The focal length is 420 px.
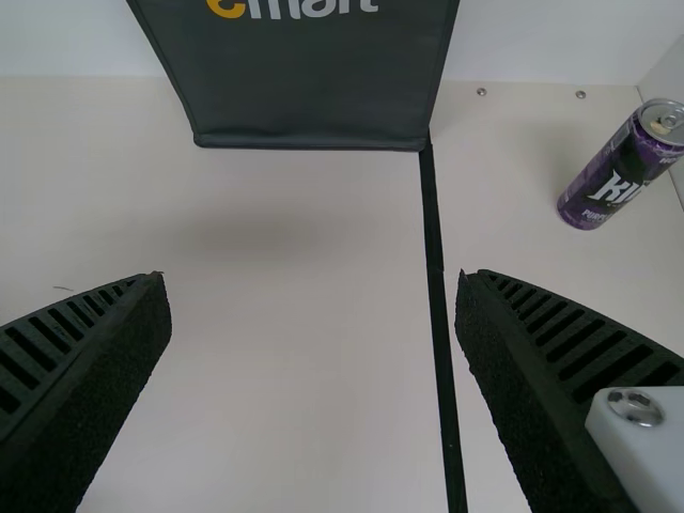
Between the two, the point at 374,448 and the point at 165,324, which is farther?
the point at 374,448

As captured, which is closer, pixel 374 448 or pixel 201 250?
pixel 374 448

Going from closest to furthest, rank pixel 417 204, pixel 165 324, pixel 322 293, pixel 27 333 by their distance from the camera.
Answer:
1. pixel 27 333
2. pixel 165 324
3. pixel 322 293
4. pixel 417 204

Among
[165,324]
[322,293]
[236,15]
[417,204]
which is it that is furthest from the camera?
[417,204]

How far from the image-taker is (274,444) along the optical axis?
1.286 ft

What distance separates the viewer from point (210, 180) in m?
0.516

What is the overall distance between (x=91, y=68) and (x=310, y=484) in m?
0.601

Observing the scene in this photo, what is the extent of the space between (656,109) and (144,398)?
1.806 feet

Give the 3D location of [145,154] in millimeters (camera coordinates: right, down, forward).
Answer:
(-251, -129, 531)

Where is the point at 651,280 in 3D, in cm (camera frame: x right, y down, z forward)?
(34.8, 2.8, 46.8)

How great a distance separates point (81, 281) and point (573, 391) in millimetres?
506

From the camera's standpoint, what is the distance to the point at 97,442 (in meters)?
0.080

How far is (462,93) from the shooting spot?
0.583 m

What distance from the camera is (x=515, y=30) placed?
1.716 feet

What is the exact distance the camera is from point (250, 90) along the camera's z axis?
0.458 meters

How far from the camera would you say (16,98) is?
0.567 m

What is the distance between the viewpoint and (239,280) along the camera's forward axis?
1.512 feet

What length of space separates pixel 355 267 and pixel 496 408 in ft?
1.250

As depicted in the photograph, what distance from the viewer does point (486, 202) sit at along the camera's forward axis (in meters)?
0.508

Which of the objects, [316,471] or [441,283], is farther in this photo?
[441,283]

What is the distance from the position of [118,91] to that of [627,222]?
0.685 m

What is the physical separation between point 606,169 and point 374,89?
0.820 feet

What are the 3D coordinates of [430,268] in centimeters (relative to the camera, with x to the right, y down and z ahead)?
(9.7, 1.4, 47.0)
